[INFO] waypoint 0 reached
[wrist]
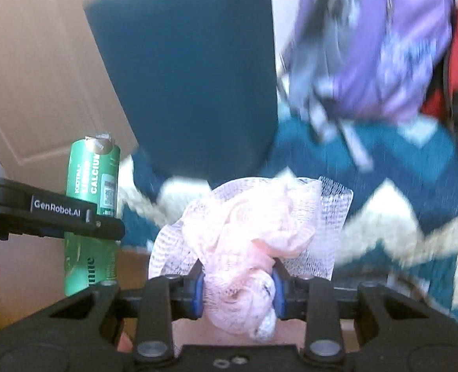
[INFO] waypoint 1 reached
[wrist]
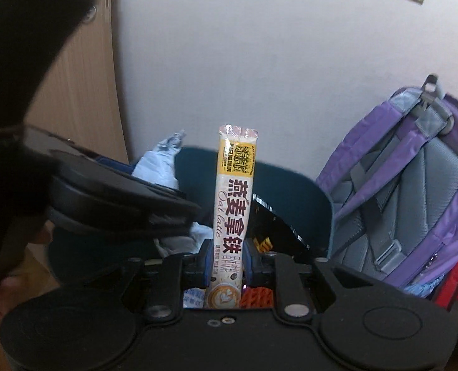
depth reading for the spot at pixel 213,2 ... 0.390 m
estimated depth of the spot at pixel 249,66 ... 0.454 m
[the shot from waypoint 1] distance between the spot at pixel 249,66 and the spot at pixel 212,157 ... 0.307 m
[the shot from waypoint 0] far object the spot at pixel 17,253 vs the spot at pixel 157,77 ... The spot at pixel 17,253
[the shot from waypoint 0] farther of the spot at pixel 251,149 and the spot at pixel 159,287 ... The spot at pixel 251,149
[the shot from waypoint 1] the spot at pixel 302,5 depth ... 0.340 m
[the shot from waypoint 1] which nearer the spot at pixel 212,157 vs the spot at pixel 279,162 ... The spot at pixel 212,157
